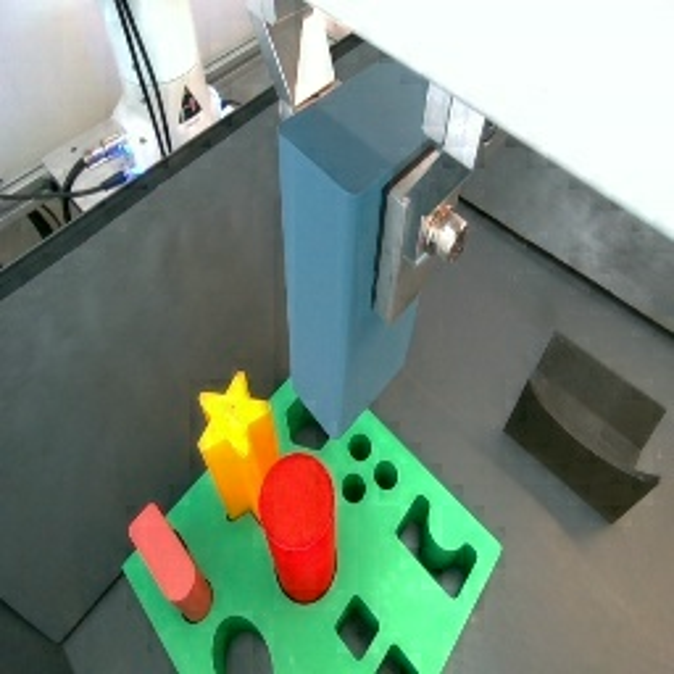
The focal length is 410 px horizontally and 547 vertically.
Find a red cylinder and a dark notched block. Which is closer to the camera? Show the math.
Red cylinder: at (298, 496), depth ≈ 26.9 cm
Dark notched block: at (588, 425), depth ≈ 44.8 cm
Comparison: 26.9 < 44.8
Closer to the camera: red cylinder
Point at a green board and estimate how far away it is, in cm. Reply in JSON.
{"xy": [412, 564], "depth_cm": 34.3}
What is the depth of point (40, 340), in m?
0.350
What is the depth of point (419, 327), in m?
0.524
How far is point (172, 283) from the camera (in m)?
0.410
